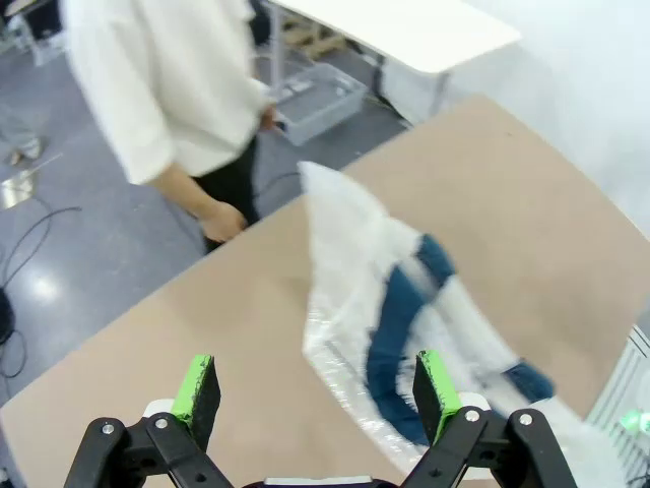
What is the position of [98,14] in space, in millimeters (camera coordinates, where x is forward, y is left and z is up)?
(381, 313, 338)

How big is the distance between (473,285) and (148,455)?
20.71 inches

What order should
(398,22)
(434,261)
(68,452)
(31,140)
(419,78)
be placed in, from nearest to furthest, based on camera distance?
(434,261)
(68,452)
(398,22)
(419,78)
(31,140)

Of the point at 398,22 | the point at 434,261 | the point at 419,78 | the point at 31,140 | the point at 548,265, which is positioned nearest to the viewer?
the point at 434,261

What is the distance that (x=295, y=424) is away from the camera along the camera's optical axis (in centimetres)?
43.3

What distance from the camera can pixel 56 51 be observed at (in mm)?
2918

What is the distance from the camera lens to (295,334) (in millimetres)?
494

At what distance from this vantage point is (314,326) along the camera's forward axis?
499mm

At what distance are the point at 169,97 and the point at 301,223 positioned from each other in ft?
1.032

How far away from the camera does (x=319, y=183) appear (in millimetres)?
304

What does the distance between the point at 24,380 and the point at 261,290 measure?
1.658m

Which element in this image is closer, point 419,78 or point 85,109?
point 419,78

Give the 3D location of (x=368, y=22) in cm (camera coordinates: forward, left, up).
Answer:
(90.8, -14.6, 65.4)

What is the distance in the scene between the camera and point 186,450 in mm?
82

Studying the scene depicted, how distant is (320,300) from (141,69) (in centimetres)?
43.9

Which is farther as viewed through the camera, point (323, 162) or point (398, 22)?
point (323, 162)

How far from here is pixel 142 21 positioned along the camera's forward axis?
16.81 inches

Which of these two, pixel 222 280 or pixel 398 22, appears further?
pixel 398 22

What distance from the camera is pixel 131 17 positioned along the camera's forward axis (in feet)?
1.341

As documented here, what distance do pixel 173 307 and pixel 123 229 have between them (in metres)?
1.432

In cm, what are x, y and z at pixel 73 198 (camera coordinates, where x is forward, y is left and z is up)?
(182.9, 143.4, 31.2)

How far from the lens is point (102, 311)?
1486 mm

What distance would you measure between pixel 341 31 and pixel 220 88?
486mm
